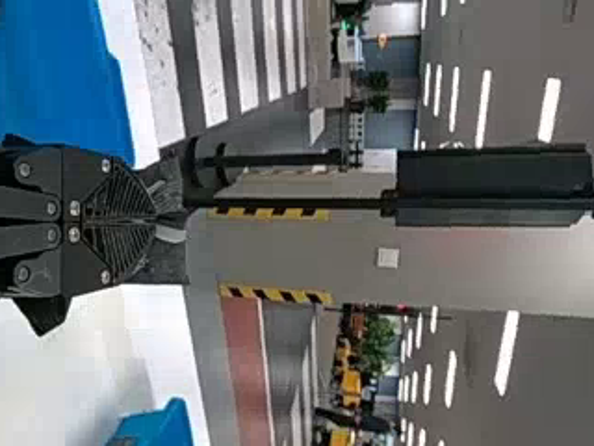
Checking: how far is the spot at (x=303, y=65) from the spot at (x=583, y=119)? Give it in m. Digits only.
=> 3.9
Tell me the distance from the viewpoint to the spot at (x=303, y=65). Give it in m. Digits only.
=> 6.1
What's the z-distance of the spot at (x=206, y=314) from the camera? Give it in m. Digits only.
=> 2.7
